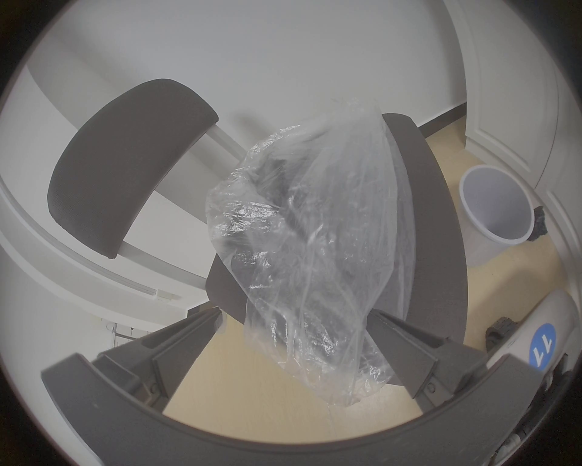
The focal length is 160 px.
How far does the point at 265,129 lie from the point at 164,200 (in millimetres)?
408

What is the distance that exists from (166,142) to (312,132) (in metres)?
0.272

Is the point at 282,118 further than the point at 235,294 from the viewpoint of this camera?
Yes

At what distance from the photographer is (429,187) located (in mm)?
125

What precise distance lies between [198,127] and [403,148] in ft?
1.268

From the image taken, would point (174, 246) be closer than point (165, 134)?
No

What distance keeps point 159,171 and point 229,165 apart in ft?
1.231

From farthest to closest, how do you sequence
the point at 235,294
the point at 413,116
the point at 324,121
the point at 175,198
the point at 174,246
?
the point at 413,116 > the point at 174,246 > the point at 175,198 > the point at 324,121 > the point at 235,294

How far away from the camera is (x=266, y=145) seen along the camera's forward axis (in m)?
0.247

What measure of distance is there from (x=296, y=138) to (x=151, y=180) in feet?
0.872

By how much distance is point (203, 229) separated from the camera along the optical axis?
419mm

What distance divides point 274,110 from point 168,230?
516mm

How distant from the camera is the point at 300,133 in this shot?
23.8 cm

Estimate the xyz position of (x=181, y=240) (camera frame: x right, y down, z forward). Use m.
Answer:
(-0.342, 0.021, 0.427)

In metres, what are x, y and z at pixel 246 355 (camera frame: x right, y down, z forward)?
(-0.208, 0.575, 0.607)

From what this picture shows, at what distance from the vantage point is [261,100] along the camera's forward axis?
416mm

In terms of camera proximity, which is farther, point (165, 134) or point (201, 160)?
point (201, 160)

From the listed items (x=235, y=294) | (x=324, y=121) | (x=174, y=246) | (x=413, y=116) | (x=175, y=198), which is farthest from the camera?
(x=413, y=116)

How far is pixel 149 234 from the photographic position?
14.91 inches

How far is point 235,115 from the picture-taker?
0.434 m

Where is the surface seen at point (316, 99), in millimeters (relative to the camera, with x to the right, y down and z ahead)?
(90, -476, 441)

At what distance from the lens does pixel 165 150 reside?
8.70 inches

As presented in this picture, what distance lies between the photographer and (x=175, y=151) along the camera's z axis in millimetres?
237
